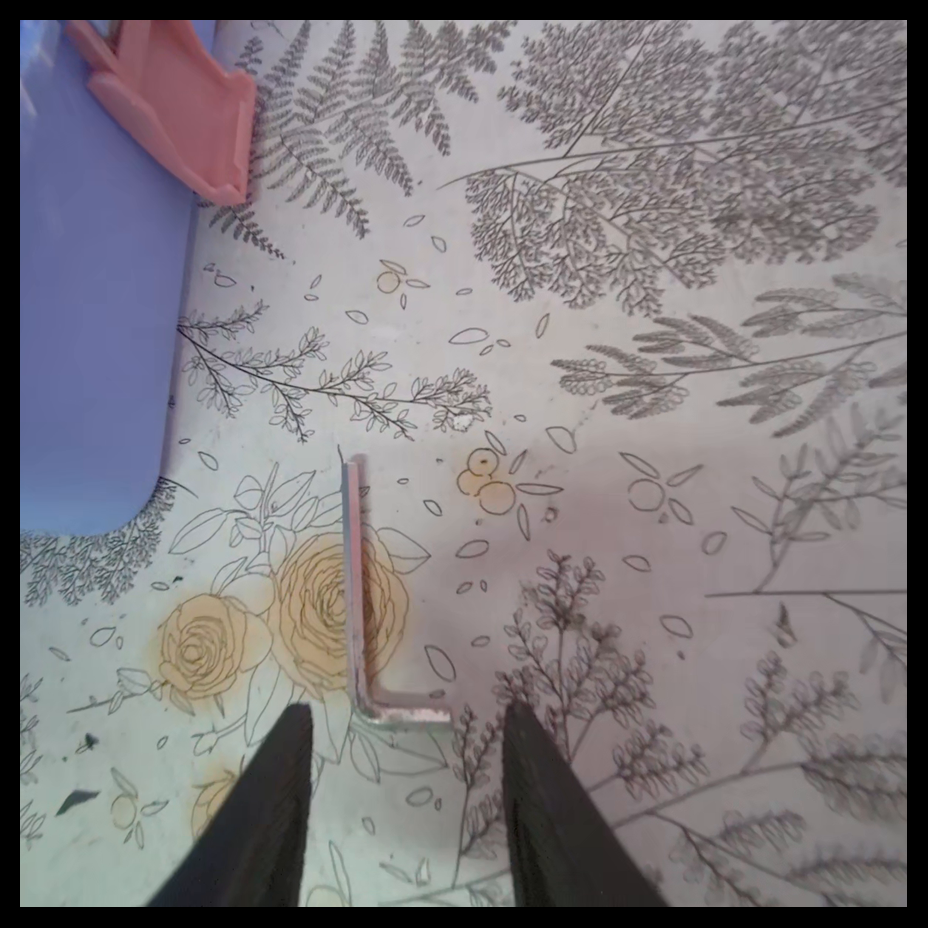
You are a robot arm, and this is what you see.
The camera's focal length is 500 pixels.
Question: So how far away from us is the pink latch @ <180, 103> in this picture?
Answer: 15.4 cm

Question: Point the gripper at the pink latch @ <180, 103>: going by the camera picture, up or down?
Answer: up

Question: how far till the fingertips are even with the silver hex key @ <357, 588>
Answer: 4.3 cm

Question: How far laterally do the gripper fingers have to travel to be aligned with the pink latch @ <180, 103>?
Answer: 6.7 cm to the left

